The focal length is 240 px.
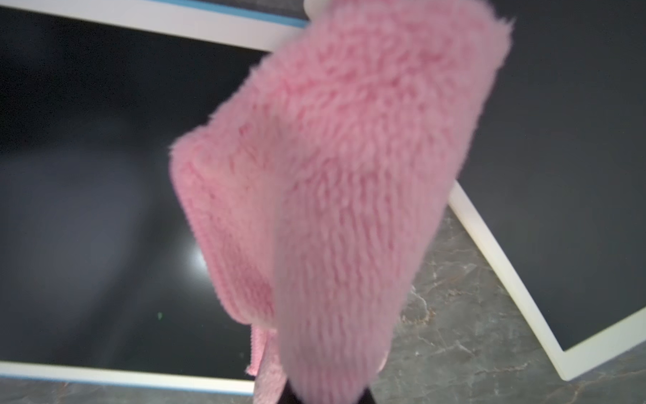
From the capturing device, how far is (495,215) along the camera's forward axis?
0.12 metres

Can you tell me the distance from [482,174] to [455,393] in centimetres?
14.2

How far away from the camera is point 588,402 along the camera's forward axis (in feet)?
0.57

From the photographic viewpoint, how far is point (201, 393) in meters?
0.15

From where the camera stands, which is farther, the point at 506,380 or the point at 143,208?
the point at 506,380

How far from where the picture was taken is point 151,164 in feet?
0.35

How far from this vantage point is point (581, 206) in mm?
122

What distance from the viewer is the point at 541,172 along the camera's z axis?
116 mm

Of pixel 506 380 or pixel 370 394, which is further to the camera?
pixel 506 380

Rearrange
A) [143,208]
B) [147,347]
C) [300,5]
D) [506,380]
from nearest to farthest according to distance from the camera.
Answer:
[300,5] < [143,208] < [147,347] < [506,380]

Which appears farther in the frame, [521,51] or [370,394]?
[521,51]

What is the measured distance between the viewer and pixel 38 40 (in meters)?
0.09

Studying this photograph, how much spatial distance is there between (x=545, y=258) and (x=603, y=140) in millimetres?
59

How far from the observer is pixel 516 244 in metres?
0.13

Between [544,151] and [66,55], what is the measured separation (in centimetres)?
20.5

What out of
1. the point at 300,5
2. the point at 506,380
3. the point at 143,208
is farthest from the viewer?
the point at 506,380

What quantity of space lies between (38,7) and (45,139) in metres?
0.05

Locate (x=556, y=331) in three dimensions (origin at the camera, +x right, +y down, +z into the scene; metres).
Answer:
(0.143, 0.074, 0.149)

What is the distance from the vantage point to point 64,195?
0.11m

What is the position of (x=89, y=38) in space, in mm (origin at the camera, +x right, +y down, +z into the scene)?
(-89, -58, 91)

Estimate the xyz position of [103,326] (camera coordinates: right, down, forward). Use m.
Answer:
(-0.120, 0.064, 0.131)

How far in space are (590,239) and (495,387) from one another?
10.7 centimetres

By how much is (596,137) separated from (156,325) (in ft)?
0.77
